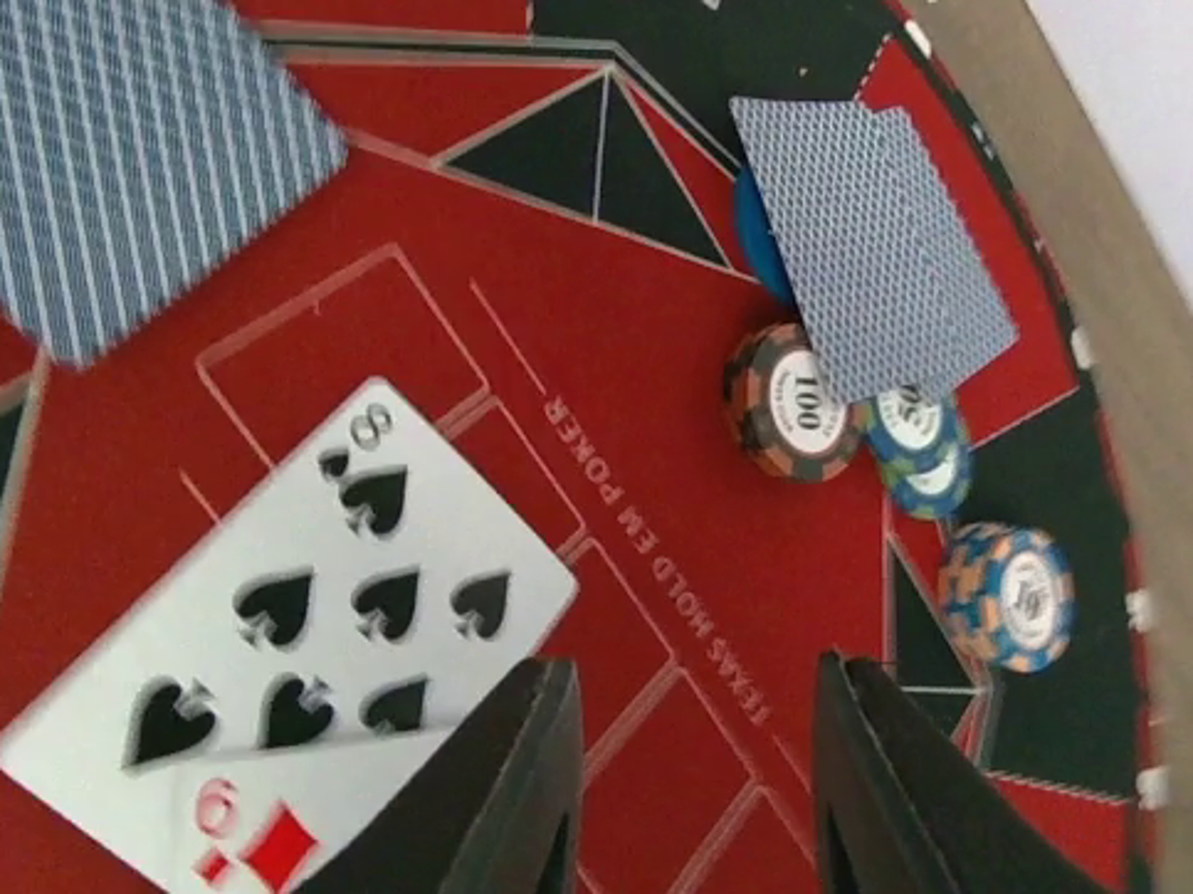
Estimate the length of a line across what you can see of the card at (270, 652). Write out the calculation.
Physical span ≈ 4.3 cm
Opposite edges: (183, 561), (354, 739)
Apparent span = √((354 − 183)² + (739 − 561)²) = 247 px
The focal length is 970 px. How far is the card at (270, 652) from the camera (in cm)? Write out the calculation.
Depth = focal length × physical span / apparent span = 970 × 4.3 / 247 = 16.9 cm
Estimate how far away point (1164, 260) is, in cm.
43.7
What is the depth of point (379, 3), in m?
0.202
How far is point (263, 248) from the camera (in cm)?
17.8
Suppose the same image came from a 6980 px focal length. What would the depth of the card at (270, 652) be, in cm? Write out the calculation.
Depth = focal length × physical span / apparent span = 6980 × 4.3 / 247 = 121.5 cm
